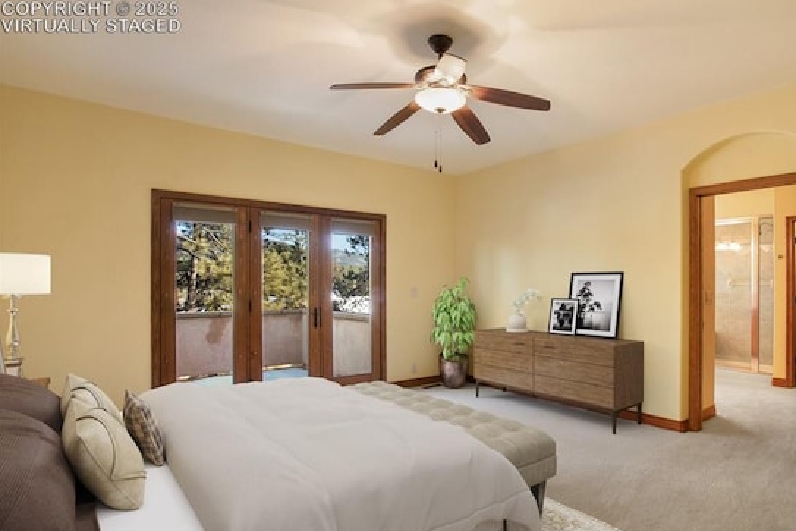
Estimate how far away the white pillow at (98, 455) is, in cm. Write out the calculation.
Edges: (72, 400), (139, 508)
Physical size ≈ 42.4 cm
Apparent size = √((139 - 72)² + (508 - 400)²) = 127 px
Focal length ≈ 460 px
Depth = focal length × physical size / apparent size = 460 × 42.4 / 127 = 153.6 cm
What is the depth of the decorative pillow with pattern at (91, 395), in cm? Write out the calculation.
Edges: (61, 412), (121, 412)
Physical size ≈ 25.9 cm
Apparent size = 121 - 61 = 60 px
Depth = focal length × physical size / apparent size = 460 × 25.9 / 60 = 198.6 cm
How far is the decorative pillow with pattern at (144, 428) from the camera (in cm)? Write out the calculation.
Edges: (125, 391), (160, 466)
Physical size ≈ 35.2 cm
Apparent size = √((160 - 125)² + (466 - 391)²) = 83 px
Depth = focal length × physical size / apparent size = 460 × 35.2 / 83 = 195.1 cm
